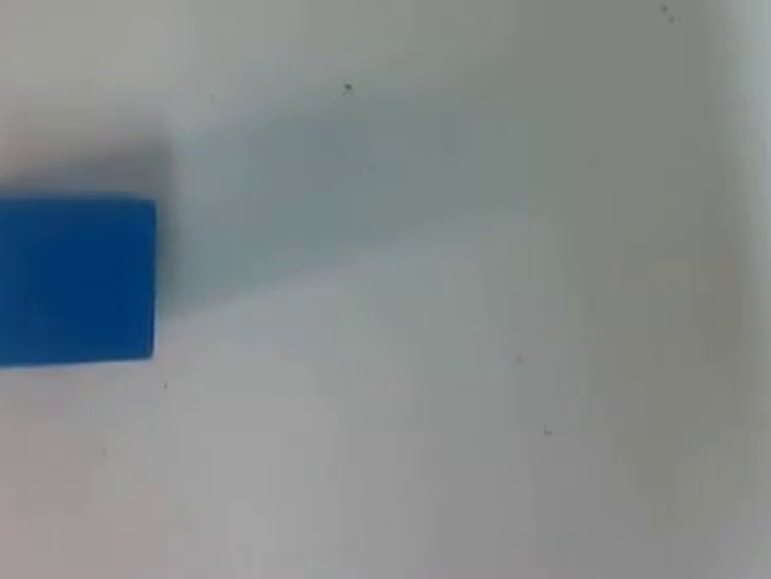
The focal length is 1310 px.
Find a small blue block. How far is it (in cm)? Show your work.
Position in the image: (54, 271)
Edge pixels: (57, 198), (57, 363)
Apparent size = 363 − 198 = 165 px
Actual size ≈ 2.8 cm
Distance from the camera = focal length × actual size ÷ apparent size = 1310 × 2.8 ÷ 165 = 22.2 cm
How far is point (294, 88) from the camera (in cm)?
27.1
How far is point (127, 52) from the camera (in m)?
0.26
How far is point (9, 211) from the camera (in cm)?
22.0
